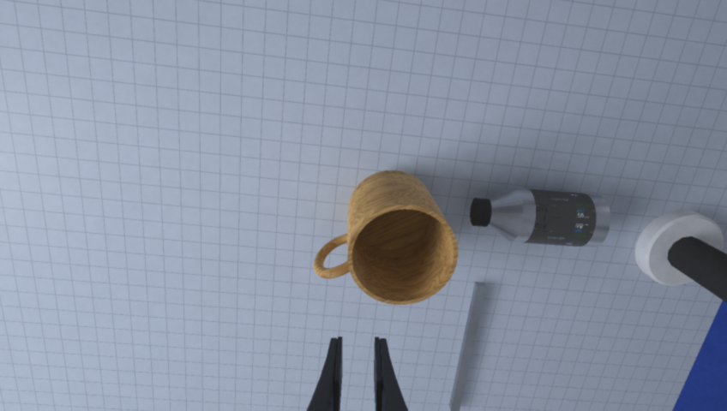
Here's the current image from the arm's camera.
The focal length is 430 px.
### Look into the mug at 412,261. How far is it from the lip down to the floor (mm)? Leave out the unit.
107

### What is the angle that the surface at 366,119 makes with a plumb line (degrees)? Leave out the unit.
90

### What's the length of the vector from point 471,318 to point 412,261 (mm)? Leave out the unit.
132

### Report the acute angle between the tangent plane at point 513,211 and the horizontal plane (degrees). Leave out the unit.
41

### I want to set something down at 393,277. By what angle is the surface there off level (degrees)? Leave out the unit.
90

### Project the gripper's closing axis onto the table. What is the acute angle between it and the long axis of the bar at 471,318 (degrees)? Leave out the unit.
85

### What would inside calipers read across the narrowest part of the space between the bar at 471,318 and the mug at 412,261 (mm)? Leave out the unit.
91

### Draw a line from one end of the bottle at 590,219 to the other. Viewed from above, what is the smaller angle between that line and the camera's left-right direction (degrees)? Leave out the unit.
5

